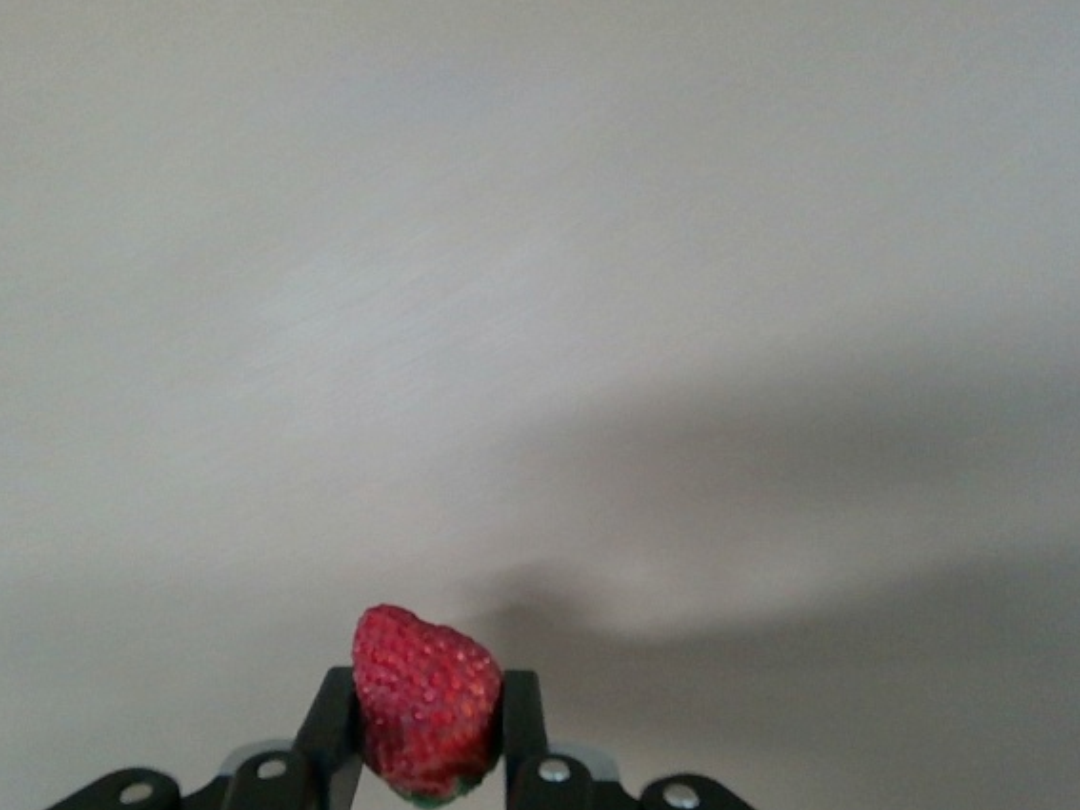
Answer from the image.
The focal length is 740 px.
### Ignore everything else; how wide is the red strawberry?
2.6 cm

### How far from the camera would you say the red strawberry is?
13.9 cm

